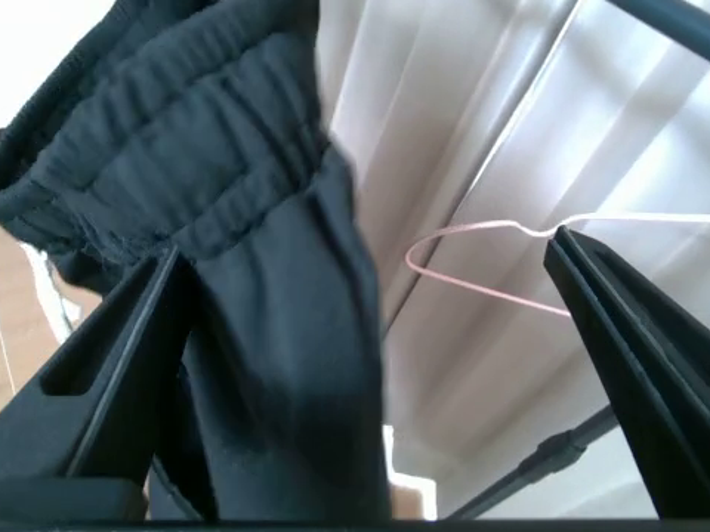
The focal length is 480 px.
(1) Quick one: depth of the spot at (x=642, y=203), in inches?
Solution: 25.3 inches
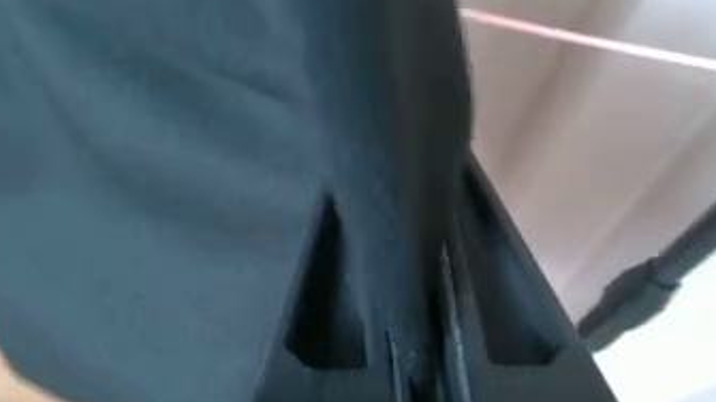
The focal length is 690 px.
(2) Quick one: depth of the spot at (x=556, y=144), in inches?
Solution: 33.9 inches
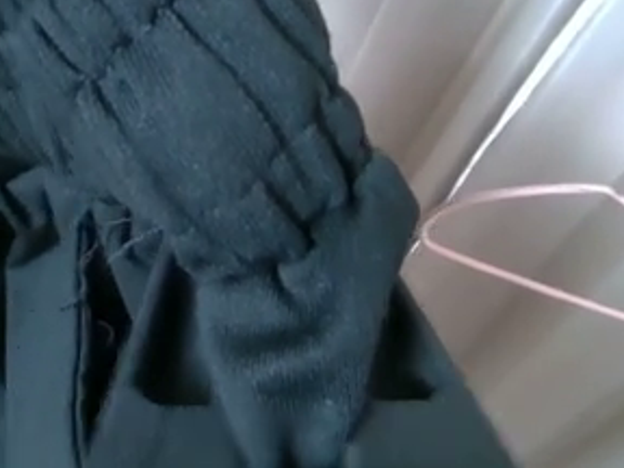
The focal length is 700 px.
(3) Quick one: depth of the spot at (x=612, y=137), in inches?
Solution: 30.1 inches
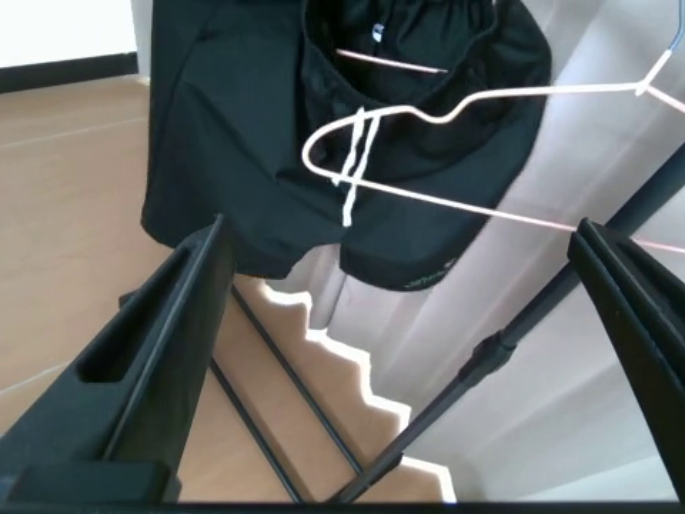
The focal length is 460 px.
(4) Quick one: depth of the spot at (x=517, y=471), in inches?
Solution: 38.9 inches
